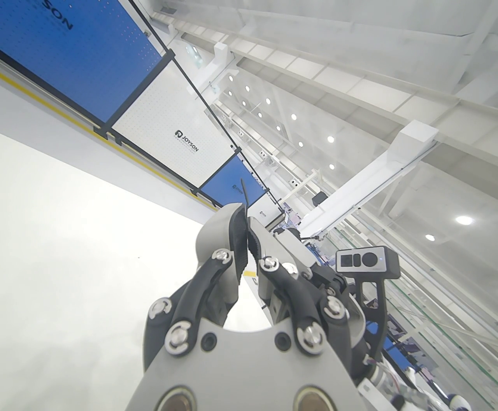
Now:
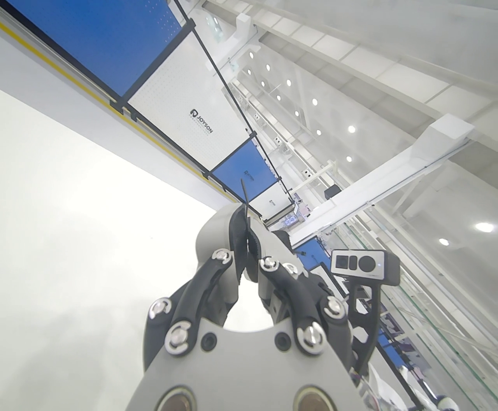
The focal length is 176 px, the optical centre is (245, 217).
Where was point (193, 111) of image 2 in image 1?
[178, 132]
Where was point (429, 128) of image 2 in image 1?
[400, 134]
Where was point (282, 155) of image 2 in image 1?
[268, 168]
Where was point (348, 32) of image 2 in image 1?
[317, 52]
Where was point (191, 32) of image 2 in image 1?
[171, 61]
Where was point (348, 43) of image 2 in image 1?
[318, 63]
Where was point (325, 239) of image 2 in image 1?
[318, 245]
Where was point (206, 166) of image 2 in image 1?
[194, 183]
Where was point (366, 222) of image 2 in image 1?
[355, 224]
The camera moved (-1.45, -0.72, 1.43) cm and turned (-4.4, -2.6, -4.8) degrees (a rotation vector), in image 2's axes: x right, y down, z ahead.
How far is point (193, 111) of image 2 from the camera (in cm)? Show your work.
Match in image 1: (178, 132)
Lens distortion: small
Without the rotation = (178, 132) rotated by (4.4, 2.6, 4.8) degrees = (192, 111)
Shift in x = 192 − 193 = -1 px, too small to triangulate
Depth ≈ 196.2 cm
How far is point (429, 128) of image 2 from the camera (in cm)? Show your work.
Match in image 1: (400, 134)
Lens distortion: too large to triangulate
Depth ≈ 209.6 cm
